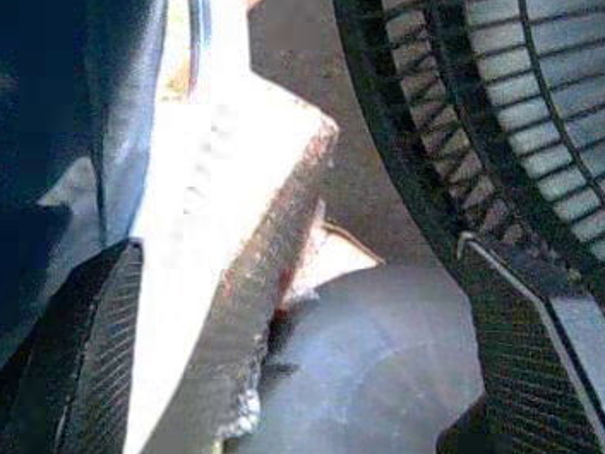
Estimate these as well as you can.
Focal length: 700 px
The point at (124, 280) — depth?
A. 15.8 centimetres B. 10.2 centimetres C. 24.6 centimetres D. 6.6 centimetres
B

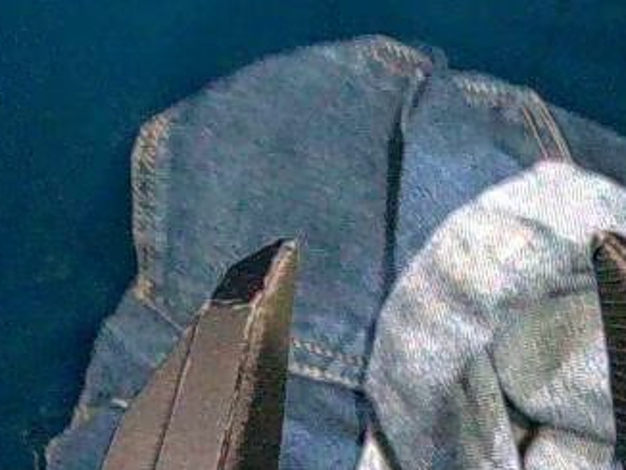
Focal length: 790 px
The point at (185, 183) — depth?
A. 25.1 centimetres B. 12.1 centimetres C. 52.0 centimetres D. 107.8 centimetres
A

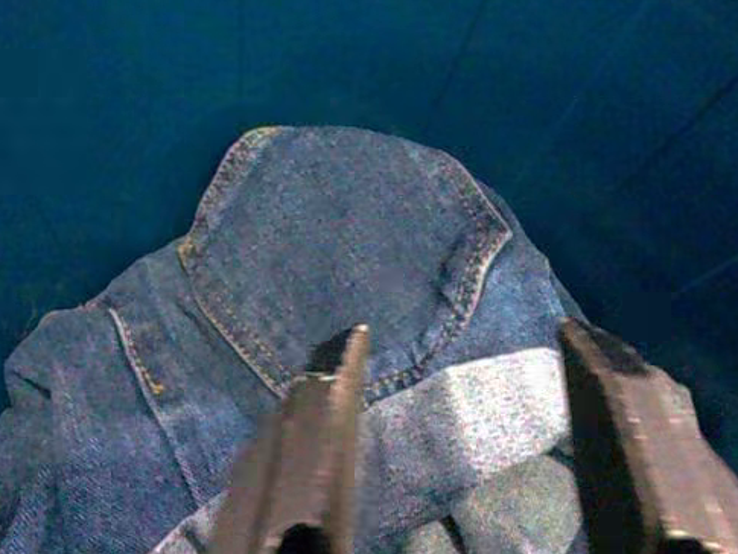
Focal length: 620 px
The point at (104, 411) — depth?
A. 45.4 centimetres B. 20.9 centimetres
B

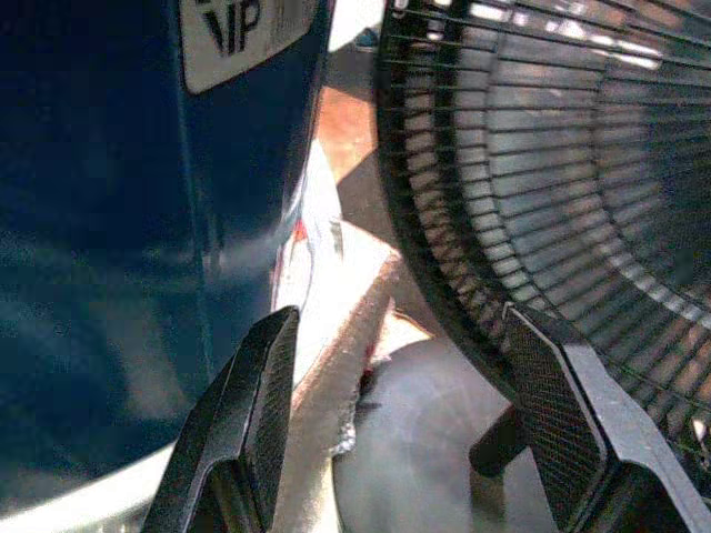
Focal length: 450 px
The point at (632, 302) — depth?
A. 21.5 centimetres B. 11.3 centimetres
A

